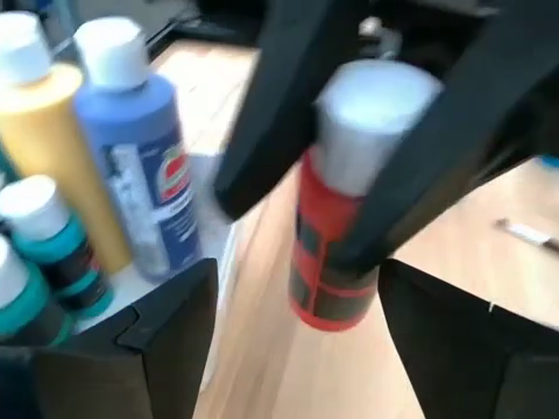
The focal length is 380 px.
Someone behind the camera is looking at the blue bottle at (125, 100). Which way should they turn their head to see the yellow bottle at (26, 93), right or left?
a) left b) right
a

Suppose a pointer is wrongly resting on the yellow bottle at (26, 93) instead of the blue bottle at (125, 100). To fix it, should it slide right or left in the picture?
a) left b) right
b

